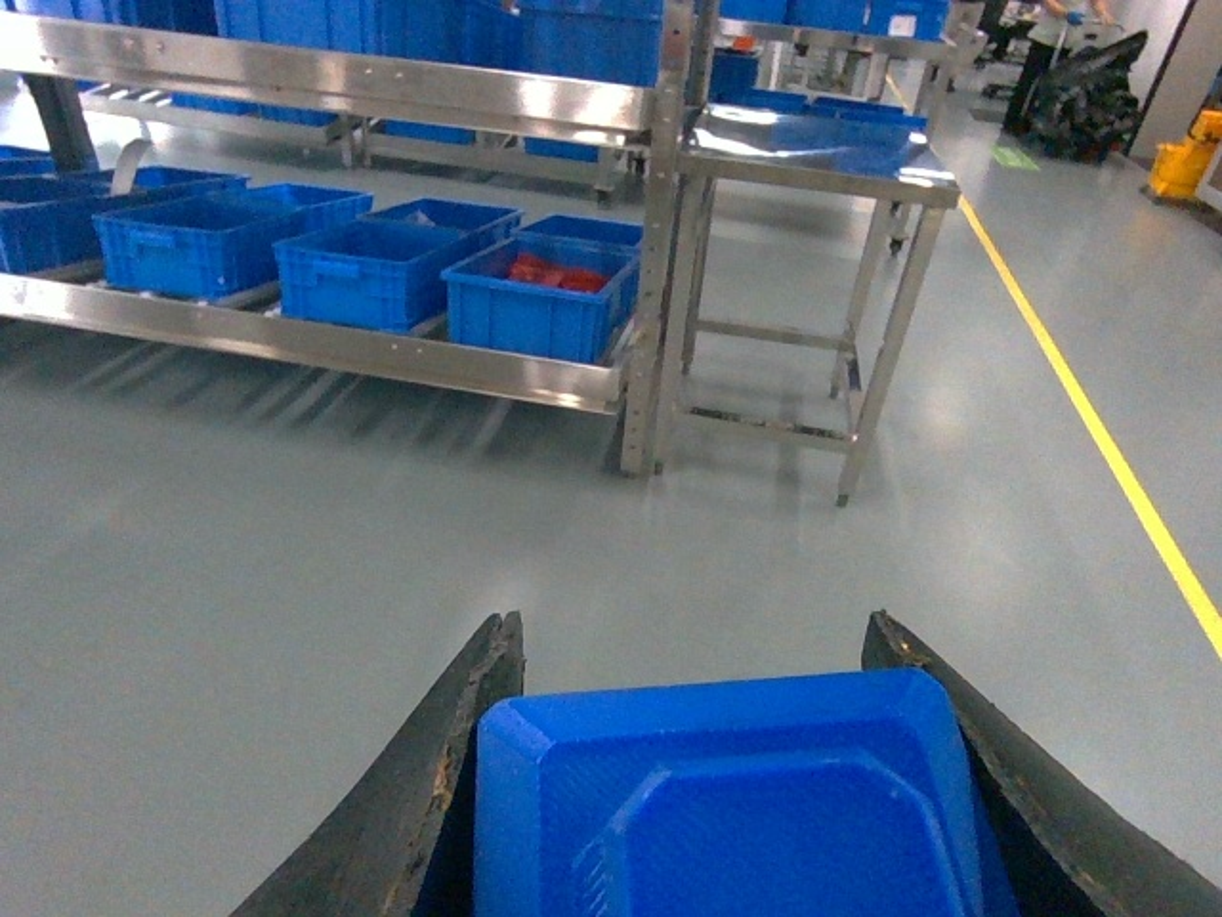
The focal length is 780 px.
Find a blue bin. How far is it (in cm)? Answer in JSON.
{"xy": [325, 209], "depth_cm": 214.7}
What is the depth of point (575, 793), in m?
0.065
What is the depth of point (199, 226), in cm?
202.1
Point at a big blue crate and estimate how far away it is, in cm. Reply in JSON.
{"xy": [499, 314], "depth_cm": 161.6}
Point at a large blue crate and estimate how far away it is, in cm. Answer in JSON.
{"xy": [787, 793], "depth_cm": 6.3}
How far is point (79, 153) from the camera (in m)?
2.341
